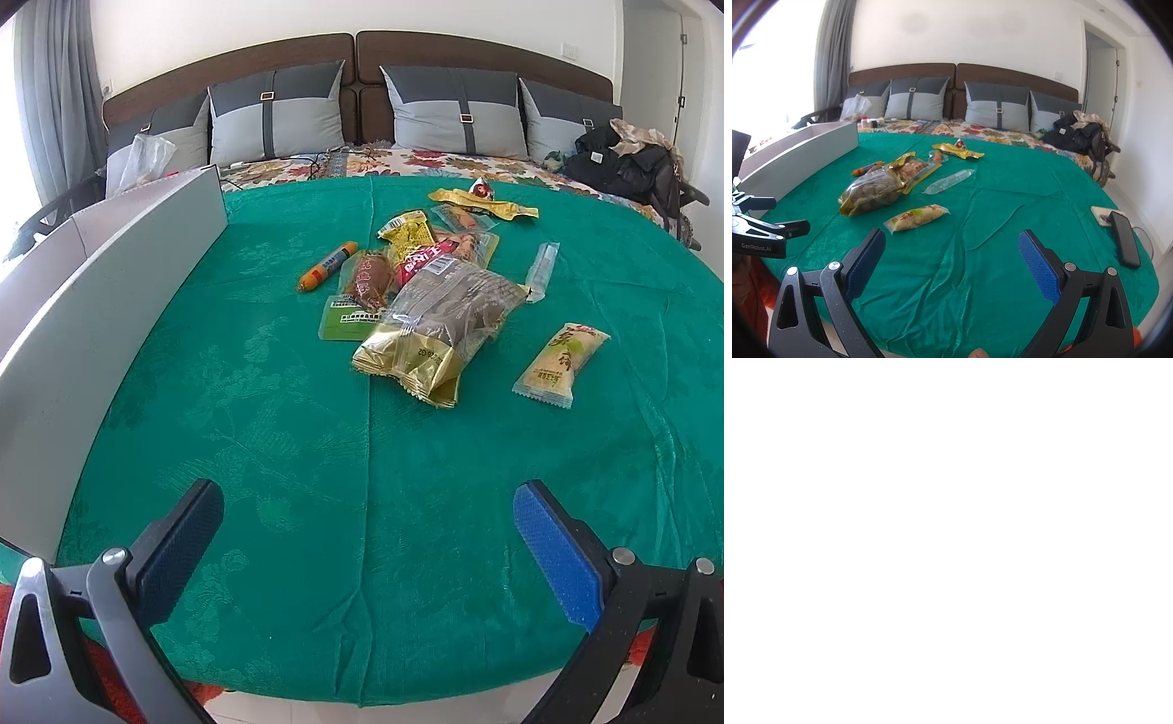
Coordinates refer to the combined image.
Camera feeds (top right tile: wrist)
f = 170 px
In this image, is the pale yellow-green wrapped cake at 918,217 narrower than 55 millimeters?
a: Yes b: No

a

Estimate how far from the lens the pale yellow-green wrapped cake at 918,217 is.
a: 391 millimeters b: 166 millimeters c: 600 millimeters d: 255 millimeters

d

